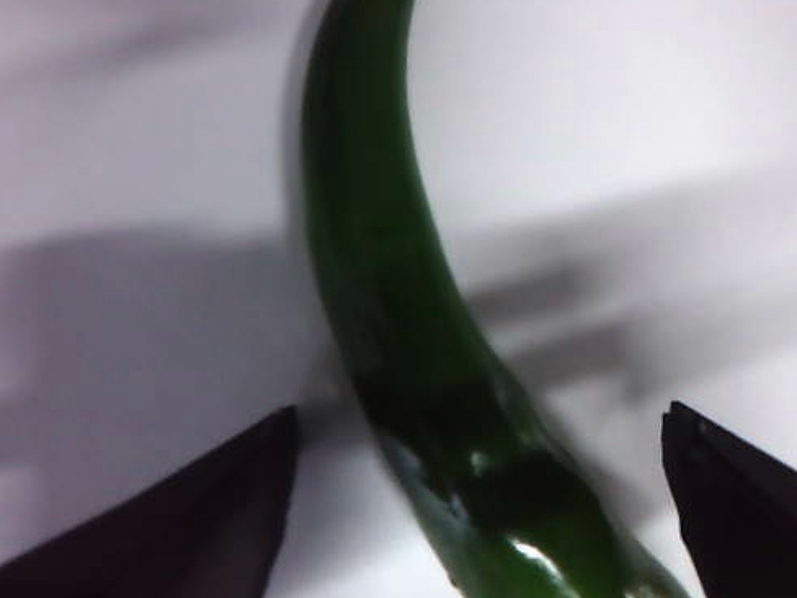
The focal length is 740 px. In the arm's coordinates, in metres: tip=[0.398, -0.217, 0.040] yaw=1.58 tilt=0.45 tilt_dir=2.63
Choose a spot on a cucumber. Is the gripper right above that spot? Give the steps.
Cucumber: pixel (435, 378)
Where the gripper would land: (481, 430)
Offset right in the image ≈ -0.010 m
Offset up in the image ≈ 0.011 m
Image right, in the arm's axes = (cos(yaw), sin(yaw)) = (cos(1.58), sin(1.58)) = (-0.009, 1.000)
Image up, in the arm's axes = (-sin(yaw), cos(yaw)) = (-1.000, -0.009)
Move = offset right · image right + offset up · image up = -0.010 · (-0.009, 1.000) + 0.011 · (-1.000, -0.009) = (-0.011, -0.010) m
Target = tip + move = (0.398, -0.217) + (-0.011, -0.010) = (0.387, -0.227) m
Length of the move = √((-0.011)² + (-0.010)²) = 0.015 m
Lined up (within 0.02 m)? 0.015 < 0.02, so yes
